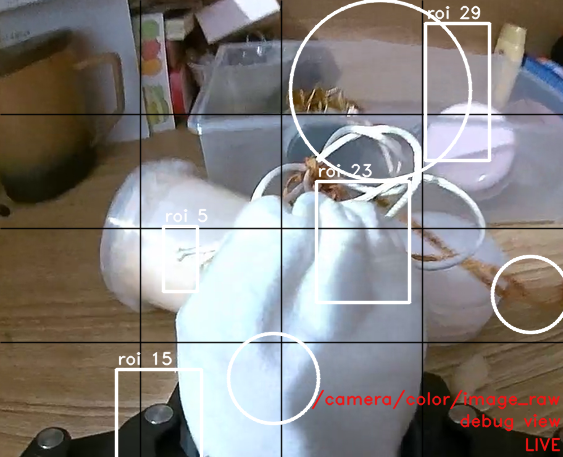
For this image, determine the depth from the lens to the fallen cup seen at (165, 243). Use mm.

About 132 millimetres

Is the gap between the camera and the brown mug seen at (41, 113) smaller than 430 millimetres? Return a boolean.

True

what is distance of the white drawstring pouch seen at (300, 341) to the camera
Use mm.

About 73 millimetres

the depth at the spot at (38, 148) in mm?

About 227 millimetres

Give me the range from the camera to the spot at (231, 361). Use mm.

About 72 millimetres

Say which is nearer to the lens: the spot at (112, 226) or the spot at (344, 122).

The spot at (112, 226)

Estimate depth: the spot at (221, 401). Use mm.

About 70 millimetres

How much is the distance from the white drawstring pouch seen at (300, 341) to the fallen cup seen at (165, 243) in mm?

About 77 millimetres

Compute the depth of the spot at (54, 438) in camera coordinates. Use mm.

About 65 millimetres

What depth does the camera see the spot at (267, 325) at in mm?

About 74 millimetres

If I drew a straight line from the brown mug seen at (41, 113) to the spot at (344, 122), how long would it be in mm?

About 202 millimetres

